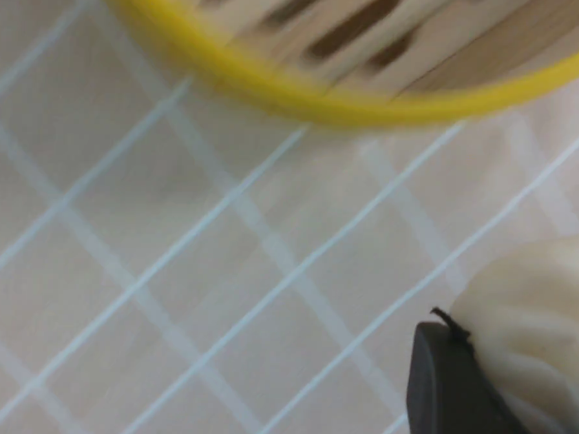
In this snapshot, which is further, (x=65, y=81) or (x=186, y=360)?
(x=186, y=360)

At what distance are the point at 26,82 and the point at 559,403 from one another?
7.07 inches

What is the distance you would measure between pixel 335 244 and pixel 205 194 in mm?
54

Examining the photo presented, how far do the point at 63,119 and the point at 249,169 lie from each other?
6.6 centimetres

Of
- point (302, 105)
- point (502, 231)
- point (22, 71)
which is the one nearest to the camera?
point (302, 105)

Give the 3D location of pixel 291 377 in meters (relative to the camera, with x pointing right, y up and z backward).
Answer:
(0.001, -0.064, -0.232)

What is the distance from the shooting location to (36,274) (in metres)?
0.21

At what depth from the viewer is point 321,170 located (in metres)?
0.22

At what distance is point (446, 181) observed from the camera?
22.9cm

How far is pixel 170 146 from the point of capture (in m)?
0.21

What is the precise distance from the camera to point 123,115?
20.1cm

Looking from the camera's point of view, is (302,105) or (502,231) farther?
(502,231)

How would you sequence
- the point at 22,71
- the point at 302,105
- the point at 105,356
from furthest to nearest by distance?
1. the point at 105,356
2. the point at 22,71
3. the point at 302,105

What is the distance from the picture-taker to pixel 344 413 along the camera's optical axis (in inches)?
9.42

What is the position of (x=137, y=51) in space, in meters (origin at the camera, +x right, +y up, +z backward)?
(-0.051, 0.056, -0.198)

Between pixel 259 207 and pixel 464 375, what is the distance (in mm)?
134

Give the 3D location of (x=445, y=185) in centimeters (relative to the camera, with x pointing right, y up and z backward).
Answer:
(6.1, 1.2, -22.9)

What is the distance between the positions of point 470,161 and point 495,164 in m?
0.01

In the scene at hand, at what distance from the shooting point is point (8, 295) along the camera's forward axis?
206 mm

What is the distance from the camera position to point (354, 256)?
8.97 inches

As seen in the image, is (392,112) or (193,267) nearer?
(392,112)

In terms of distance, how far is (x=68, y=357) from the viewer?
0.21 meters

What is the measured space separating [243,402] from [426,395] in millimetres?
146
